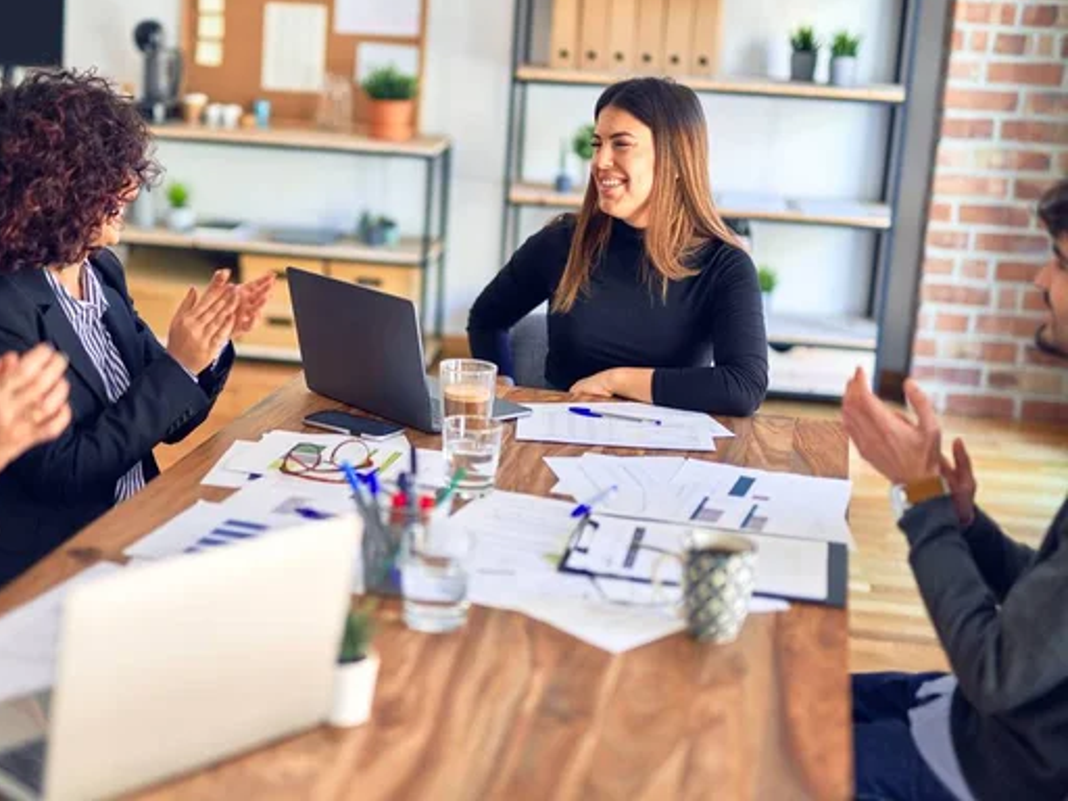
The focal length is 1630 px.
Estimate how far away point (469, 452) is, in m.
2.104
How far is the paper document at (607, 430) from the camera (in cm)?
243.9
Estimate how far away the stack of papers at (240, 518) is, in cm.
193.7
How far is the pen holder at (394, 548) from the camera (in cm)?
170.3
